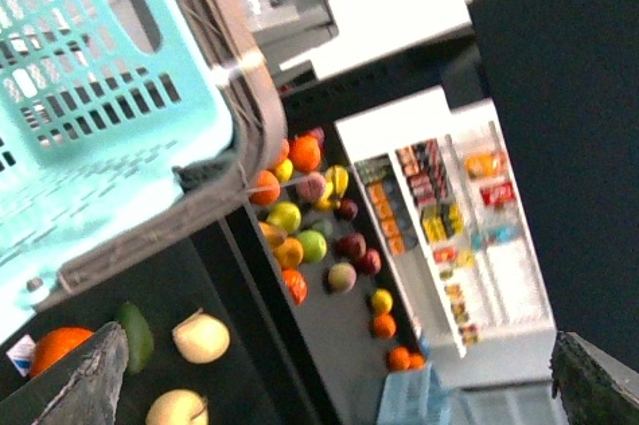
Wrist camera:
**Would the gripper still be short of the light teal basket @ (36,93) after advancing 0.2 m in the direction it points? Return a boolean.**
True

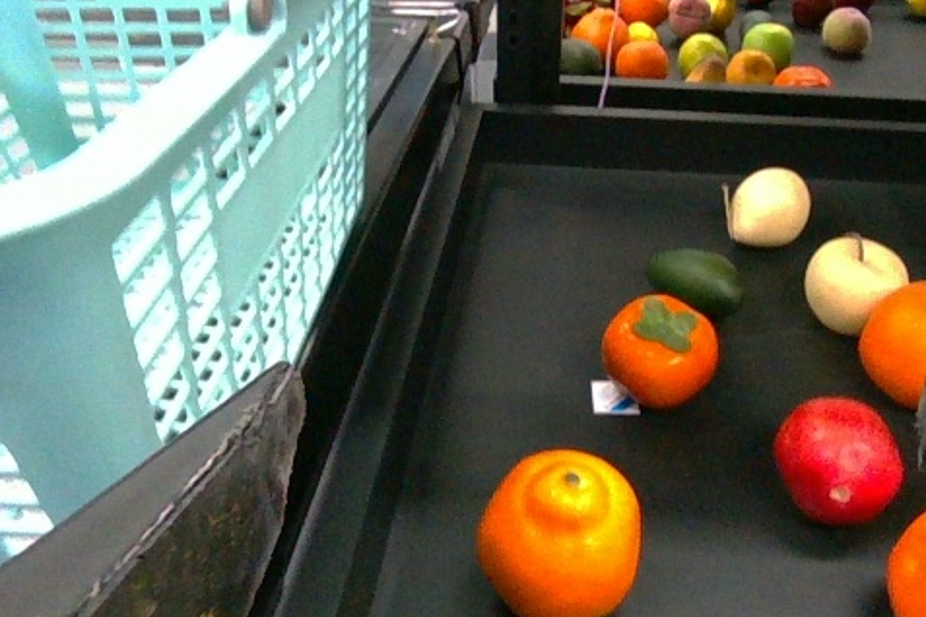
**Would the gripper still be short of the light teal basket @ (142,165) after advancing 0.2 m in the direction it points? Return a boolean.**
False

